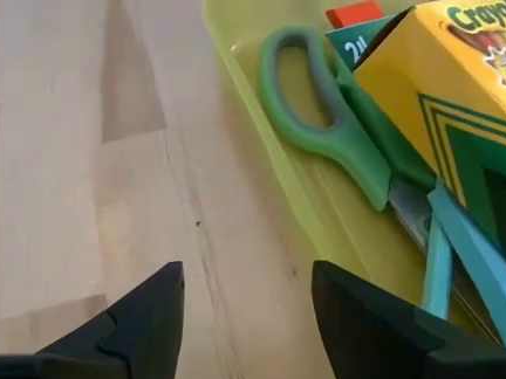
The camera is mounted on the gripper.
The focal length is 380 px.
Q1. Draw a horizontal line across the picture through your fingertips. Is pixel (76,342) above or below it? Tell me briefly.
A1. Pixel (76,342) appears below the fingertips in the picture.

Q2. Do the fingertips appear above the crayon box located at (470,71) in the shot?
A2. No.

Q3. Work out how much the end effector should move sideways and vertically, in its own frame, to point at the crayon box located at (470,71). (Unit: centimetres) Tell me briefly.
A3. The gripper should go 5.9cm right and 5.5cm up.

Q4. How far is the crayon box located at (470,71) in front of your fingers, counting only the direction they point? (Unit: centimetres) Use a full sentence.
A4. The remaining forward travel before the fingers are even with the crayon box located at (470,71) is 1.6cm.

